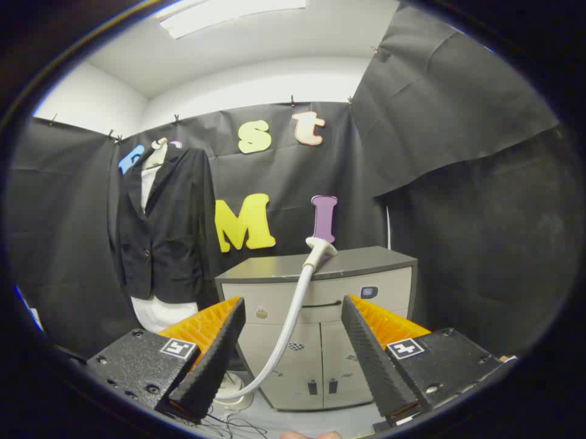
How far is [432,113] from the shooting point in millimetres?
401

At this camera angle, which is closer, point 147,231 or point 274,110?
point 147,231

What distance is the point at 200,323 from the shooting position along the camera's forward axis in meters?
0.097

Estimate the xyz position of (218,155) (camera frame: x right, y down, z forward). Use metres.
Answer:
(-0.434, -0.432, 1.036)

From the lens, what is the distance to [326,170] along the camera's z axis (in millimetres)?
1054

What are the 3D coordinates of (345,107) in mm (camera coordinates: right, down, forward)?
(341, -857, 1071)

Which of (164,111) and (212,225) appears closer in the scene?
(212,225)

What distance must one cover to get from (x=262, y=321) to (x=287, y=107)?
4.315ft

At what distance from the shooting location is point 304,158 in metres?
1.051

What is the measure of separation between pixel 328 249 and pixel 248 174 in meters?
0.682

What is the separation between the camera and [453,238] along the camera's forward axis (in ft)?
1.602

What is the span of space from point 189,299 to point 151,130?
4.662 feet

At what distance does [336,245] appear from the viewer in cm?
108.0

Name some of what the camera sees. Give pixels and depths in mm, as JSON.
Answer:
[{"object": "white steamer wand", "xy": [320, 248], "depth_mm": 558}, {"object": "grey cabinet worktop", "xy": [353, 261], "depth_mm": 540}, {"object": "dark hanging jacket", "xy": [164, 225], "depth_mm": 555}]

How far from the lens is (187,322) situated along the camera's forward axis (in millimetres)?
94

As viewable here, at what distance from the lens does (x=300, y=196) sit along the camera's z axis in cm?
105.4

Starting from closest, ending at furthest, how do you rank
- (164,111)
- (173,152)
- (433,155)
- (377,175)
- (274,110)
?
(433,155) < (173,152) < (377,175) < (274,110) < (164,111)

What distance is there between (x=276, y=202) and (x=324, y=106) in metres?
0.803
